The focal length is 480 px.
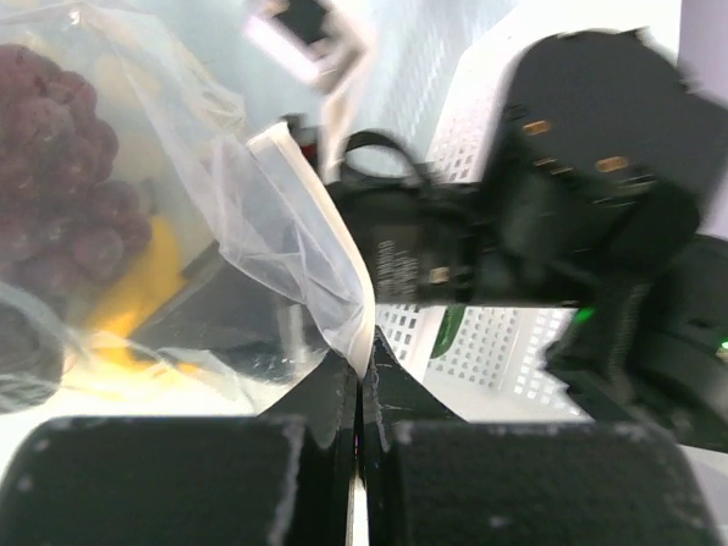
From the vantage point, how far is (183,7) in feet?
0.88

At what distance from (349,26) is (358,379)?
11.8cm

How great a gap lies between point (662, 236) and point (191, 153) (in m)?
0.23

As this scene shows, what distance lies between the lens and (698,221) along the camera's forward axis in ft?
0.44

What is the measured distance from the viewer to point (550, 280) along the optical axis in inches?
7.50

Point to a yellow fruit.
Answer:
(142,293)

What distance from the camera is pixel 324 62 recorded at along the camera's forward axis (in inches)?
6.43

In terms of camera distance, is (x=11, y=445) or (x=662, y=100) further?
(x=11, y=445)

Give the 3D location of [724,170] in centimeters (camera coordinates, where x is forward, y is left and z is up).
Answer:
(12.4, -9.5, 2.7)

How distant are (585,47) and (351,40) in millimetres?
73

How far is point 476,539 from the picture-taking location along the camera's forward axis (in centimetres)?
2.9

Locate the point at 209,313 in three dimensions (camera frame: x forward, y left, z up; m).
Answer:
(0.222, 0.072, -0.019)

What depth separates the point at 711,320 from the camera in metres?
0.16

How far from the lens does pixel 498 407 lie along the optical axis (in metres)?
0.47

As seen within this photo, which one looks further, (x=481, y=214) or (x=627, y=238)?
(x=481, y=214)

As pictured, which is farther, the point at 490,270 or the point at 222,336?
the point at 222,336

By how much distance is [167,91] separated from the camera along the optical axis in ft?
0.88

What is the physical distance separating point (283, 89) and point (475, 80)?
0.469ft
